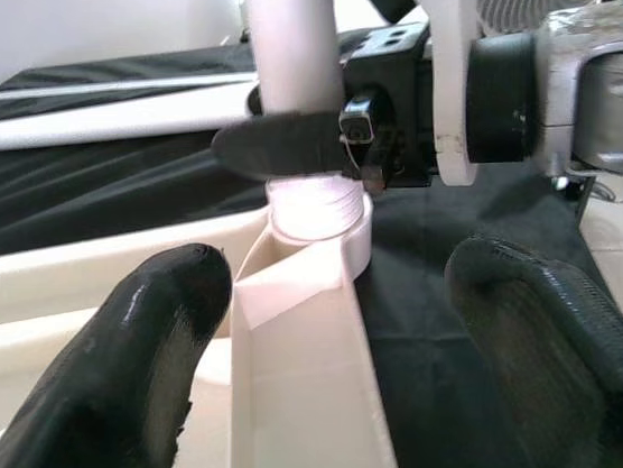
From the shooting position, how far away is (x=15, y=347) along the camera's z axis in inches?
8.92

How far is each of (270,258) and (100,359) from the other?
209mm

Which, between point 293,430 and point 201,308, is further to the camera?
point 293,430

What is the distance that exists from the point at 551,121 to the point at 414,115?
4.3 centimetres

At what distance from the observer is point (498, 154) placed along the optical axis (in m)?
0.161

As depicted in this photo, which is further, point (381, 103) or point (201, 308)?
point (381, 103)

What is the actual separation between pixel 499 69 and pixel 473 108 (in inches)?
0.56

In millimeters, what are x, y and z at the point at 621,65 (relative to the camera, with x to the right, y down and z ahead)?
(88, -48, 131)

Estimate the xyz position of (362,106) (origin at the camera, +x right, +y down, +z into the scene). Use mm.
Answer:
(17, -43, 153)

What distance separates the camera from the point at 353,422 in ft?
0.614

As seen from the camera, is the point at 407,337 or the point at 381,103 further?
the point at 407,337

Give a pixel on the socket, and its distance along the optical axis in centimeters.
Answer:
(319,212), 24.1 centimeters

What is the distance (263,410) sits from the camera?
20.0cm

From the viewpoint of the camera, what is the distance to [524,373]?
75mm

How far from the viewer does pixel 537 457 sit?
0.230 ft

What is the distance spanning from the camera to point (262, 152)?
186mm

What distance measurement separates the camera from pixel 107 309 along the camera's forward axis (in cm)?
6.8
